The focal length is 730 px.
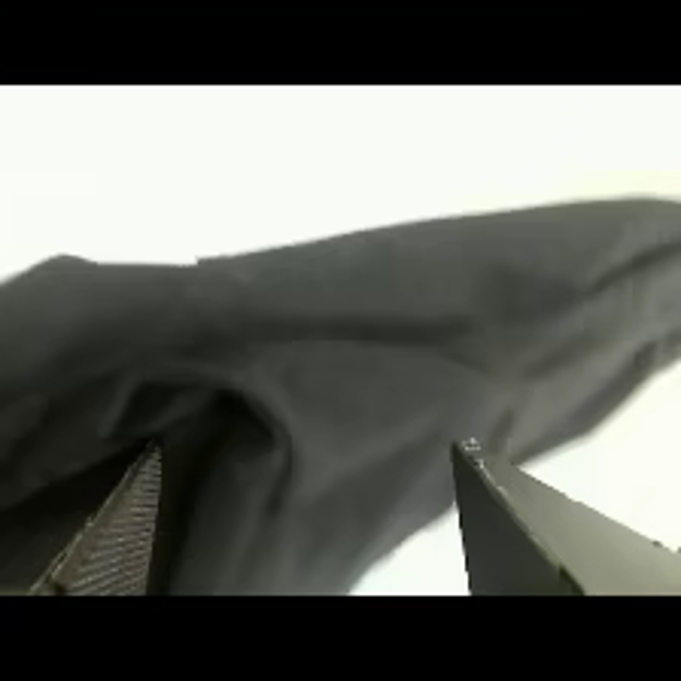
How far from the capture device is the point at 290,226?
0.20 meters

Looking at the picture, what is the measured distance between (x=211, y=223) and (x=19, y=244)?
49mm

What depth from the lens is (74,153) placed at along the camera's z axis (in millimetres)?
150

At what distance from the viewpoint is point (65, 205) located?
153 millimetres

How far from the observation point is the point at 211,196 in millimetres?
180

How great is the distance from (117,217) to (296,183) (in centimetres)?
5.5

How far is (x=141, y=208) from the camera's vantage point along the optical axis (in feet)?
0.55

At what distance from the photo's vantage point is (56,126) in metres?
0.14

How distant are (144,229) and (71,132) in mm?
29

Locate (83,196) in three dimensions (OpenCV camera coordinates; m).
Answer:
(-0.050, -0.033, 0.155)

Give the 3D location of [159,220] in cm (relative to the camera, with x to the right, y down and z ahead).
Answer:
(-3.7, -3.1, 17.2)

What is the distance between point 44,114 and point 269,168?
0.204 feet

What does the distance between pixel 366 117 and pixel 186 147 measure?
0.06 meters

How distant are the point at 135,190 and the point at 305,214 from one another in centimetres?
5.7

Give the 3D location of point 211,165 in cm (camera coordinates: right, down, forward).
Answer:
(-2.5, -4.5, 17.6)

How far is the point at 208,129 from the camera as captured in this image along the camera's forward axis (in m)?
0.17

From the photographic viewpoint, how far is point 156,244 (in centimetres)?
17.4

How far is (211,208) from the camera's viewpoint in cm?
18.1
